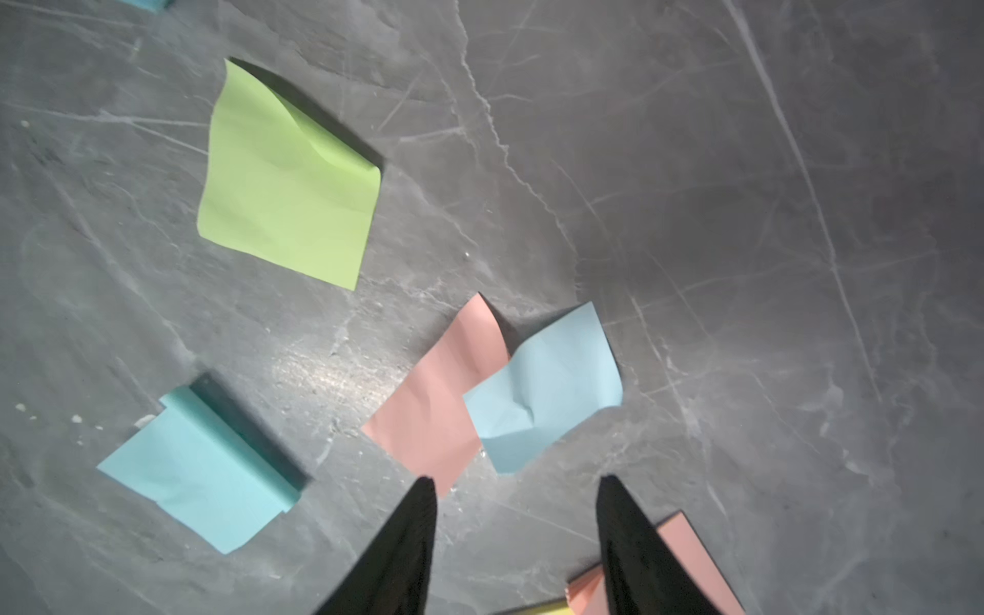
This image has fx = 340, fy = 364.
Does aligning the hand with the pink page seen at (x=422, y=428) involve moving right?
Answer:
Nope.
Given the gripper's current pointing direction, how far ahead of the fingertips is the blue page seen at (x=558, y=381)? [centimetres]
Answer:
7
If the end effector travels 5cm straight along where it's pointed, does it stop short of the green page seen at (x=292, y=190)?
Answer:
Yep.
How much up or down, in end-effector terms, separates the jaws' aim from the green page seen at (x=292, y=190)? [centimetres]
Answer:
up by 6
